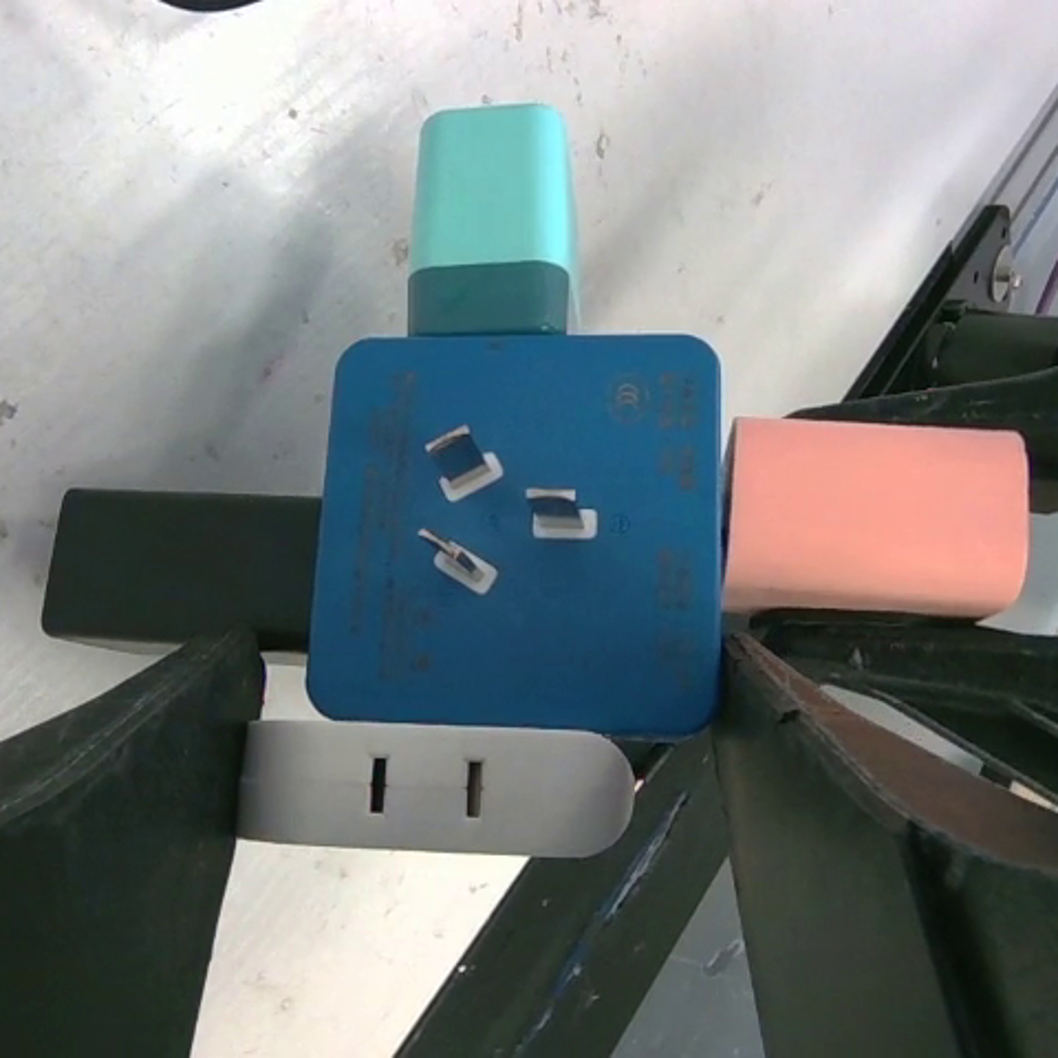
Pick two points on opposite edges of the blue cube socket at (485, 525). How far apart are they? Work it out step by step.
Actual size ≈ 5.9 cm
Opposite edges: (322, 516), (720, 540)
Size in pixels = √((720 - 322)² + (540 - 516)²) = 399 px
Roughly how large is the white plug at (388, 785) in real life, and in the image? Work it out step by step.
Actual size ≈ 5.2 cm
Opposite edges: (242, 779), (632, 796)
Size in pixels = √((632 - 242)² + (796 - 779)²) = 390 px
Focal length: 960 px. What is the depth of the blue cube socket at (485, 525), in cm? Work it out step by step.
Distance = focal length × actual size / size in pixels = 960 × 5.9 / 399 = 14.2 cm
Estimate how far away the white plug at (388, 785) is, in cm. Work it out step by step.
Distance = focal length × actual size / size in pixels = 960 × 5.2 / 390 = 12.8 cm
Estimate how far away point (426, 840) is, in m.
0.122
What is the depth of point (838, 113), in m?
0.357
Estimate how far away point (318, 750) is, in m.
0.127
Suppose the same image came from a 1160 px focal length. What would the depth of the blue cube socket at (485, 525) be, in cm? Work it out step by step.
Distance = focal length × actual size / size in pixels = 1160 × 5.9 / 399 = 17.2 cm
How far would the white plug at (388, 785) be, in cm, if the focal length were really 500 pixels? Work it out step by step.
Distance = focal length × actual size / size in pixels = 500 × 5.2 / 390 = 6.7 cm
